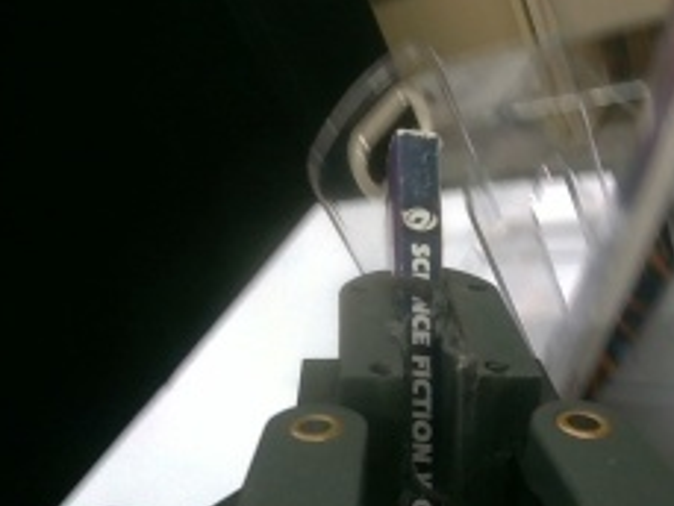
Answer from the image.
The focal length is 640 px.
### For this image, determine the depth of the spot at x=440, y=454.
I'd estimate 3.7 inches.

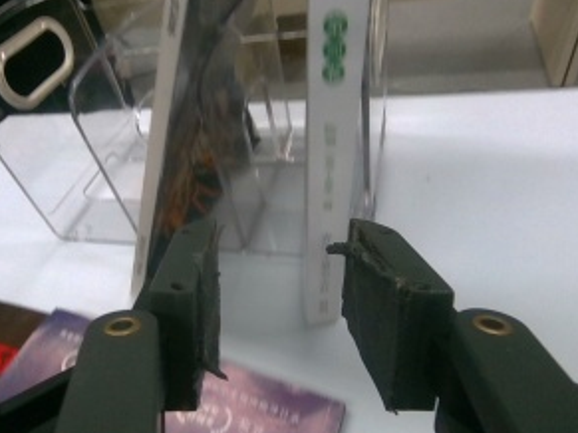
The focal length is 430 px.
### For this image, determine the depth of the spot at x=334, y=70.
I'd estimate 5.3 inches.

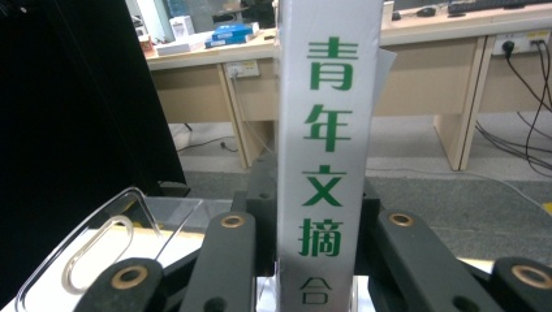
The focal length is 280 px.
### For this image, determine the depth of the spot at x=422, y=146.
I'd estimate 68.0 inches.

